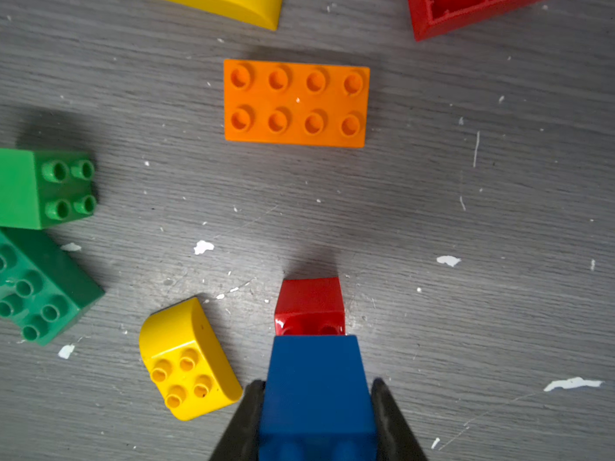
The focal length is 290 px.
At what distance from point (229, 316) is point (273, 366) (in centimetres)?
8.4

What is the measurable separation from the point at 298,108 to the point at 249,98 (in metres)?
0.02

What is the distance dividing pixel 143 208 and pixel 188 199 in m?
0.03

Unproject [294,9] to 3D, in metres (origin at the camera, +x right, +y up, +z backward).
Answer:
(-0.006, 0.096, -0.135)

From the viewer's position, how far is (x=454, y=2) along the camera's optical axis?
0.391ft

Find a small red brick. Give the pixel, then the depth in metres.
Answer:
[310, 301], 0.139 metres

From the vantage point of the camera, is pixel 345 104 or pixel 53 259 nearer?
pixel 345 104

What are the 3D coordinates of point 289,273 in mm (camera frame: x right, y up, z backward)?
(-10, -22, -162)

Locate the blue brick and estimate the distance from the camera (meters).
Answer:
(316, 360), 0.096 meters

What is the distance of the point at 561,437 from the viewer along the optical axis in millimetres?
175

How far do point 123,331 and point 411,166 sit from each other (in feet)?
0.60

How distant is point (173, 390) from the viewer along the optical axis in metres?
0.16

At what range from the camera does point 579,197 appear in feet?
0.47

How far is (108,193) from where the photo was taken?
15.8cm

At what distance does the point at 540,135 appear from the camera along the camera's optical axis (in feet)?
0.46

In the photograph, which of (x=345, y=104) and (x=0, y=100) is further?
(x=0, y=100)

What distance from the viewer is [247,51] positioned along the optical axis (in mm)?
140

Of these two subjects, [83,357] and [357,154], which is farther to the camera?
[83,357]

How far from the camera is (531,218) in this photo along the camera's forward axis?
0.485 feet
